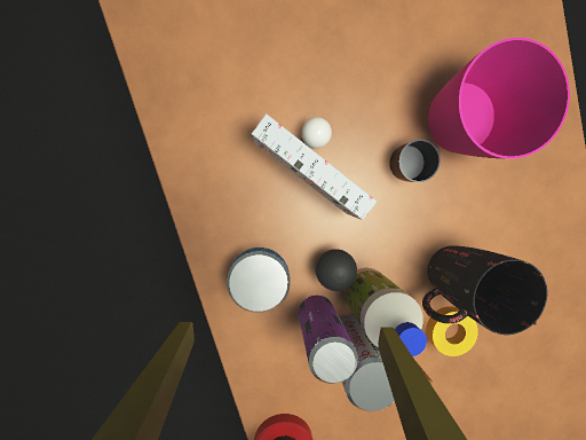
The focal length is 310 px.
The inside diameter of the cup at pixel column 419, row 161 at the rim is 5.1 centimeters.
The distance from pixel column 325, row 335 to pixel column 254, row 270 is 12.8 centimeters.
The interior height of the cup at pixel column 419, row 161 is 3.6 centimeters.
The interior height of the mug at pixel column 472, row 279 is 11.5 centimeters.
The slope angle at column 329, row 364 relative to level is 0°.
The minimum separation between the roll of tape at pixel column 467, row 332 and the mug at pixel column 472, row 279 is 1.8 centimeters.
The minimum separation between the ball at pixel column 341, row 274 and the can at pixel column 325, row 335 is 1.9 centimeters.
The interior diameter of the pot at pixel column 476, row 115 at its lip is 12.4 centimeters.
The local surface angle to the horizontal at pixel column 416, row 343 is 0°.
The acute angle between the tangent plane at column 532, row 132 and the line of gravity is 8°.
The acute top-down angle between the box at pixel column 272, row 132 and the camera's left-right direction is 37°.
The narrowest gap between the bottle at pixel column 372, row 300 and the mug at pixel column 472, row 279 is 3.0 centimeters.
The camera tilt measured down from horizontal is 82°.
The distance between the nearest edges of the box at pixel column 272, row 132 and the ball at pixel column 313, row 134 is 1.1 centimeters.
